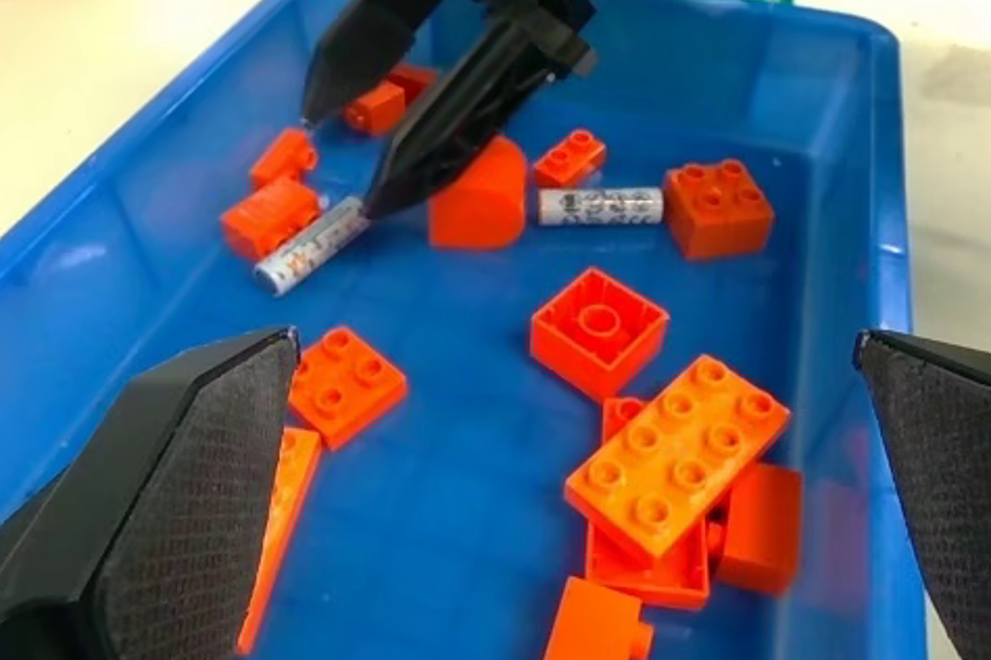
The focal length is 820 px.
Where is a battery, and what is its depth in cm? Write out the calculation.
Pixel: (562, 207)
Edge pixels: (539, 206), (662, 206)
Span in pixels = 662 - 539 = 123 px
True span ≈ 4.5 cm
Depth = focal length × true span / span in pixels = 820 × 4.5 / 123 = 30.0 cm
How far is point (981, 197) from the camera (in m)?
0.334
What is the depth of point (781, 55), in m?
0.318
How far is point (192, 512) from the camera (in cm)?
7.1
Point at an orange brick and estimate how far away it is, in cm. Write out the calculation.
Pixel: (660, 475)
Edge pixels: (639, 416), (719, 496)
Span in pixels = √((719 - 639)² + (496 - 416)²) = 113 px
True span ≈ 2.8 cm
Depth = focal length × true span / span in pixels = 820 × 2.8 / 113 = 20.3 cm
